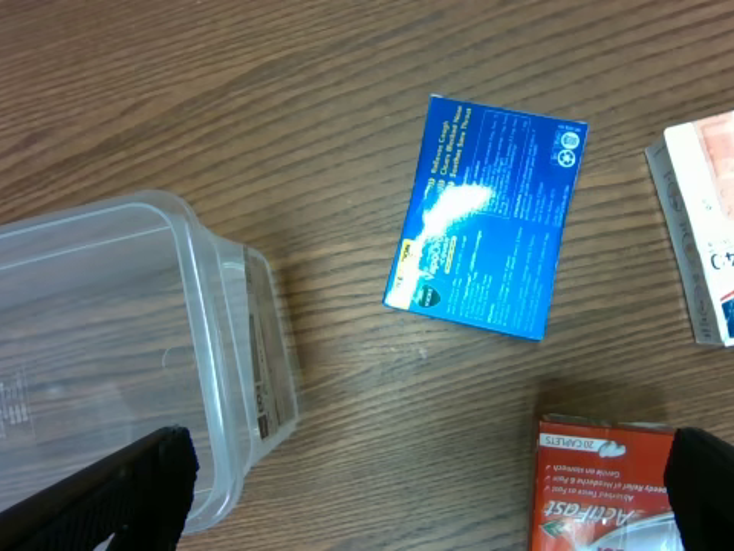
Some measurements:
<question>Measured side to side, is the blue box larger than 1 inch? Reply YES or NO.</question>
<answer>YES</answer>
<question>Determine the length of the blue box. Round it.</question>
<answer>4 inches</answer>
